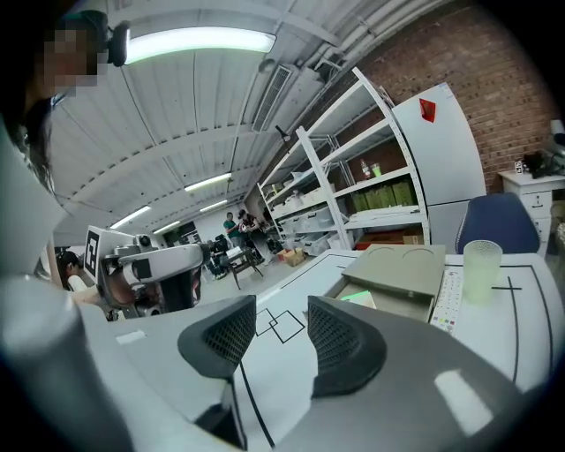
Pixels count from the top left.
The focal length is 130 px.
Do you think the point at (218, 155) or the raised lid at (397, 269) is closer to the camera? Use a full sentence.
Between the raised lid at (397, 269) and the point at (218, 155), the nearer to the camera turns out to be the raised lid at (397, 269).

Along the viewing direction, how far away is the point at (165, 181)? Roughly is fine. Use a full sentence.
The point at (165, 181) lies at roughly 2.5 meters from the camera.

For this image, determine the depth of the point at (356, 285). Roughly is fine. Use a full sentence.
The z-distance from the camera to the point at (356, 285) is 0.3 meters.

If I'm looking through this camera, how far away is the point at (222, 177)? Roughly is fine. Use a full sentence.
The photo places the point at (222, 177) at a depth of 3.2 meters.

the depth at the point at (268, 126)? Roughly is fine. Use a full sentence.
In this image, the depth of the point at (268, 126) is roughly 2.0 meters.

